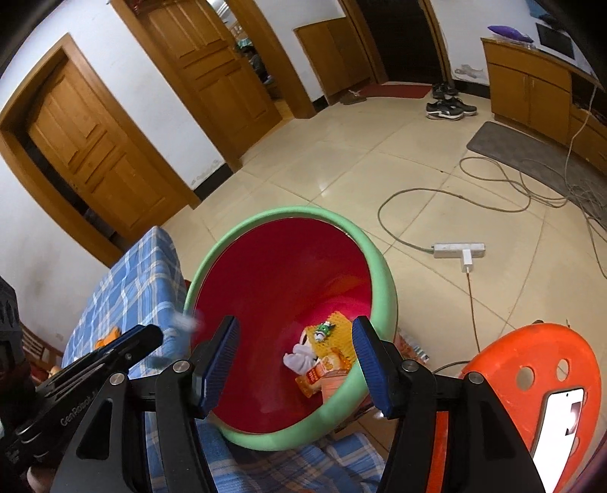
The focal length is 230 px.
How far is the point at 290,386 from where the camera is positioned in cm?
35.1

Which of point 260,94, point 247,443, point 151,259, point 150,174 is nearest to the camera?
point 247,443

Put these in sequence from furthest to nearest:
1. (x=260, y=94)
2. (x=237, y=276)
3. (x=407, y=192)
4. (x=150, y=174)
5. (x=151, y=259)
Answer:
1. (x=260, y=94)
2. (x=150, y=174)
3. (x=407, y=192)
4. (x=151, y=259)
5. (x=237, y=276)

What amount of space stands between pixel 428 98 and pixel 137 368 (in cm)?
223.5

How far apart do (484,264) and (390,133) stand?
1.041m

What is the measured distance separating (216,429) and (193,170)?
6.063 ft

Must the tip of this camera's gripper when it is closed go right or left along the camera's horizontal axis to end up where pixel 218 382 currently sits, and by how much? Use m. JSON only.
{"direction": "left", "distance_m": 0.031}

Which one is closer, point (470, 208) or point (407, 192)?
point (470, 208)

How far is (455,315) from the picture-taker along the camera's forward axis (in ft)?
1.853

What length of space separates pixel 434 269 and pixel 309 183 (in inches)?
32.72

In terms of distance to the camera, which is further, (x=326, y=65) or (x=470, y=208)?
(x=326, y=65)

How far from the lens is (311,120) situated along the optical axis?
1850 mm

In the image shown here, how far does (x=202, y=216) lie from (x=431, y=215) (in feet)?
4.885

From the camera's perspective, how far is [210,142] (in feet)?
5.168

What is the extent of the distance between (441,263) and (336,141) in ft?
3.693

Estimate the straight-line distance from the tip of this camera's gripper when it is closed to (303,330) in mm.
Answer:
308

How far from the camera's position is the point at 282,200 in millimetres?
1278

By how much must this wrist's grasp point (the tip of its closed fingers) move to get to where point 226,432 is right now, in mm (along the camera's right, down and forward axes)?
(-59, 104, 16)

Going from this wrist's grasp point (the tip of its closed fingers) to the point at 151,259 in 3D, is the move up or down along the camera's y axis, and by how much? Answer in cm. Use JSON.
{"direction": "up", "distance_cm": 3.7}

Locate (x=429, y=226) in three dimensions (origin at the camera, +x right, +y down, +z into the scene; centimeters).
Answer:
(49.0, -12.3, 77.7)

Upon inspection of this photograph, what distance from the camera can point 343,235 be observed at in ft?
0.727

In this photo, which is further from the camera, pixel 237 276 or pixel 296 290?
pixel 296 290

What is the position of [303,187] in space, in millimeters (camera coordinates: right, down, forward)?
(29, -399, 1264)

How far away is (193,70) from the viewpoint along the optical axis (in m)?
1.336

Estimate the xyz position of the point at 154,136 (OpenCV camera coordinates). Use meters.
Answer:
(-1.040, -0.888, 1.285)

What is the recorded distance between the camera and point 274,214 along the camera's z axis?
26.3cm

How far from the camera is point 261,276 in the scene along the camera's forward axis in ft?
1.069
